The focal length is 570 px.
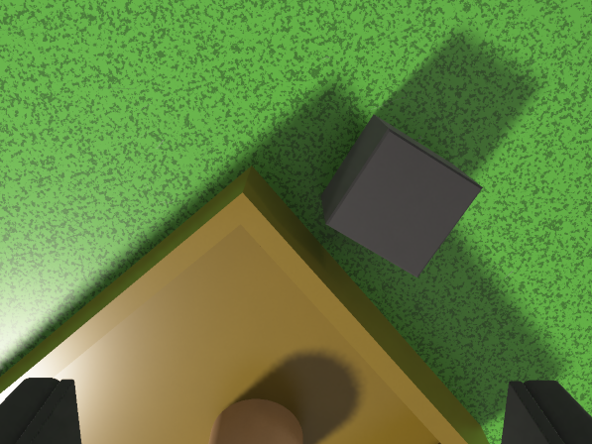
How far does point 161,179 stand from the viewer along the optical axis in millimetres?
226

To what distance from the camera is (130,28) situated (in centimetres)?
20.9

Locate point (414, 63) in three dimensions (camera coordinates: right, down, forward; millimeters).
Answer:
(44, -59, 213)

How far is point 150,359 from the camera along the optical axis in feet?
0.811

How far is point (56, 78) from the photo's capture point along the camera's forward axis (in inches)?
8.45

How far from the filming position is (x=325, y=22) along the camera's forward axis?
20.9 cm

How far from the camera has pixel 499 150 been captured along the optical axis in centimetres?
22.3

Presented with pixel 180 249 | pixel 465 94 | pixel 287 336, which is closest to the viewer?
pixel 180 249

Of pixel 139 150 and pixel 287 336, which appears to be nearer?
pixel 139 150

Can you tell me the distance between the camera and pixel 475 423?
0.254 meters

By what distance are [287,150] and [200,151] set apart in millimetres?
34

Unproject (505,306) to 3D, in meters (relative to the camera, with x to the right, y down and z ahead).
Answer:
(0.089, 0.036, 0.243)

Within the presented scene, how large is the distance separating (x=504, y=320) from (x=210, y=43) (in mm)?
166

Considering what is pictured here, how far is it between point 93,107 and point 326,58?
90mm

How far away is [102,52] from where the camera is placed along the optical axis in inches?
8.34

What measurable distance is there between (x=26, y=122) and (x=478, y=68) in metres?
0.172

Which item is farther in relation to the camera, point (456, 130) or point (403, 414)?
point (403, 414)
